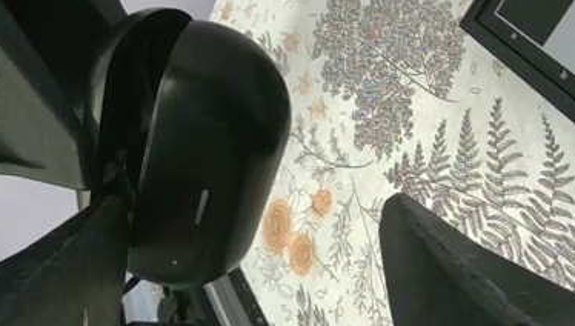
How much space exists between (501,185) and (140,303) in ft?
1.504

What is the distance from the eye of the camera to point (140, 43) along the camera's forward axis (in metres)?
0.134

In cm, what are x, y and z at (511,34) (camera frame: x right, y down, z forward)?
(10.3, -5.9, 30.7)

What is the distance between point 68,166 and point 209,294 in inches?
16.89

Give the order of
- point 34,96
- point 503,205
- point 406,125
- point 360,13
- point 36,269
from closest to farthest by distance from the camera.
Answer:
point 36,269
point 34,96
point 503,205
point 406,125
point 360,13

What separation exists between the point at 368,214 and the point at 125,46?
292 mm

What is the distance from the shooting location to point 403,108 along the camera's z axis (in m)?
0.394

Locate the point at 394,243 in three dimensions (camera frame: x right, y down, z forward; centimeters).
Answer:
(2.1, 1.6, 13.5)

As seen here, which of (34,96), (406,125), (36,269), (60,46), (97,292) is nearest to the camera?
(36,269)

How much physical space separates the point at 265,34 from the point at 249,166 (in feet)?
1.429

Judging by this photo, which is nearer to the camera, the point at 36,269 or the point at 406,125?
the point at 36,269

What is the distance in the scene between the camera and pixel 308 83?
48.6 centimetres

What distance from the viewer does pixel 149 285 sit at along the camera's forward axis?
665mm

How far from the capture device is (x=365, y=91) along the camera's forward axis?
428 millimetres

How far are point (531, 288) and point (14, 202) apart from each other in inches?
28.80

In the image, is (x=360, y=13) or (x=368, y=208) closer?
(x=368, y=208)

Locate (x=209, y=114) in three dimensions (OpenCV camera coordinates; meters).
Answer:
(-0.015, -0.009, 0.126)

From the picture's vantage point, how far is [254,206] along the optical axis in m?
0.142

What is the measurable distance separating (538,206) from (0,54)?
0.797 feet

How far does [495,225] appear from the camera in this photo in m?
0.326

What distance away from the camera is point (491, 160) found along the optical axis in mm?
334

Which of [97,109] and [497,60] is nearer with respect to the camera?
[97,109]

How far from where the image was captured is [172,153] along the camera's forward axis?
0.428 ft
